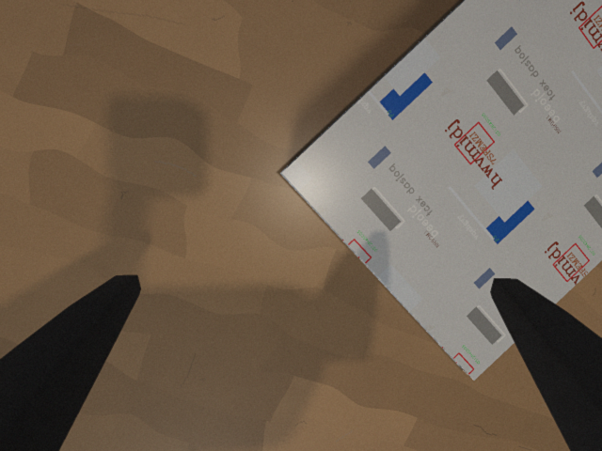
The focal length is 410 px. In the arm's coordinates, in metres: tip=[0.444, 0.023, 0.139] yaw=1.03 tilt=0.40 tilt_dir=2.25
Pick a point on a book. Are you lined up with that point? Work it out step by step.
Book: at (472, 167)
Where the gripper would land: (286, 234)
Error right in the picture ≈ 0.098 m
Error up in the picture ≈ 0.037 m
Picture right, in the arm's axes = (cos(yaw), sin(yaw)) = (cos(1.03), sin(1.03)) = (0.515, 0.857)
Picture up, in the arm's axes = (-sin(yaw), cos(yaw)) = (-0.857, 0.515)
Move = error right × picture right + error up × picture up = 0.098 × (0.515, 0.857) + 0.037 × (-0.857, 0.515) = (0.019, 0.103) m
New position = tip + move = (0.444, 0.023) + (0.019, 0.103) = (0.463, 0.126) m
Length of the move = √(0.019² + 0.103²) = 0.105 m
Lined up (within 0.02 m)? 0.105 ≥ 0.02, so no
